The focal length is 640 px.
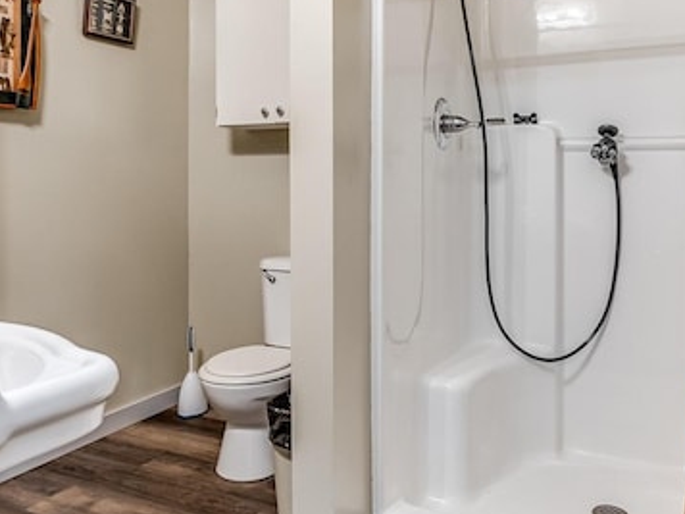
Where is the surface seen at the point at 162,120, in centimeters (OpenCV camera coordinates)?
(-82, -64, 300)

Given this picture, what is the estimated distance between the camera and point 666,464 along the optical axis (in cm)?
219

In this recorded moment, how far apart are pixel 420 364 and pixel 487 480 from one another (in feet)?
1.44

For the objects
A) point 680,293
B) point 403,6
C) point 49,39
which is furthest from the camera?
point 49,39

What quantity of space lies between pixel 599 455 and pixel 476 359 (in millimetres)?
583

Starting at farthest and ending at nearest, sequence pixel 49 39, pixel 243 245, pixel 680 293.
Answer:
pixel 243 245 → pixel 49 39 → pixel 680 293

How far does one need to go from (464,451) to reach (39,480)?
5.10ft

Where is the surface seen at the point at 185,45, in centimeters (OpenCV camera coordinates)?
(-74, -102, 306)

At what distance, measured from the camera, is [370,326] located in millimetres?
1796

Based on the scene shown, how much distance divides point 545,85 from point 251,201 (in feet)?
4.67

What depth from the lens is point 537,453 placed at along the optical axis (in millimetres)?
2313

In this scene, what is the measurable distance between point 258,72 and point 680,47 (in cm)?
160

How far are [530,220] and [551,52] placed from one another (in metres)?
0.62

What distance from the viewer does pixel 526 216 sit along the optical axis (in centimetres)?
234

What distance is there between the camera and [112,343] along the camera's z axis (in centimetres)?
285

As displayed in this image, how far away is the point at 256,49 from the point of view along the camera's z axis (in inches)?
103

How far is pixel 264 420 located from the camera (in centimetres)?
246

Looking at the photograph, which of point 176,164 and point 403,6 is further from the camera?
point 176,164

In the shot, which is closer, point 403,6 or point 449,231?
point 403,6

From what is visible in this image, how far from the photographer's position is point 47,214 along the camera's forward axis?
8.36ft

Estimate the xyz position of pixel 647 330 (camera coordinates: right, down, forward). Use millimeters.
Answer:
(1067, 253, 2195)

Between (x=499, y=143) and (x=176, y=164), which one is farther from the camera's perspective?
(x=176, y=164)

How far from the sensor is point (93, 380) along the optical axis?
92cm
